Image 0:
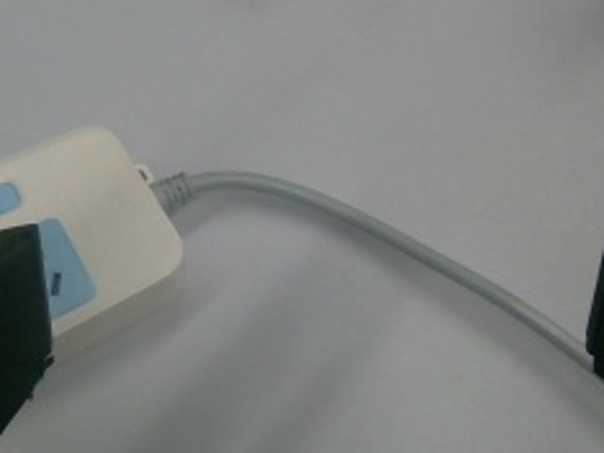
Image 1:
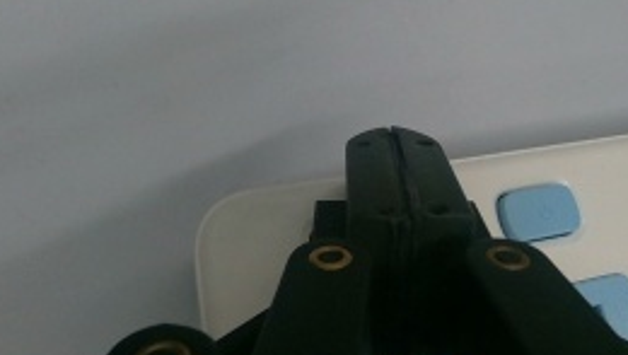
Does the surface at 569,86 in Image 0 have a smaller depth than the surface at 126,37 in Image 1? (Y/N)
N
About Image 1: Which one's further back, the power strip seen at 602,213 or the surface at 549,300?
the power strip seen at 602,213
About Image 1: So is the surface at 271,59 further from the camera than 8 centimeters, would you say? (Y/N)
Y
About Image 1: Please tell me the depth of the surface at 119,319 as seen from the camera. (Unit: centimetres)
12.9 centimeters
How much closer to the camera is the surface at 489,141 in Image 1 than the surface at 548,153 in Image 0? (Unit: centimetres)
12.8 centimeters
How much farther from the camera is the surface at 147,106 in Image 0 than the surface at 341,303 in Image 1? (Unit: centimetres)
18.9 centimeters
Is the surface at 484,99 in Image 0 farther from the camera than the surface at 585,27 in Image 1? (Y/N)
Y
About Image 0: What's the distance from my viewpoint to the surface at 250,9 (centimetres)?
29.3 centimeters
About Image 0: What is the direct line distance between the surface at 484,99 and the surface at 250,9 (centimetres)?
13.1 centimeters
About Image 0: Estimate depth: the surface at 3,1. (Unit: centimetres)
26.6 centimeters
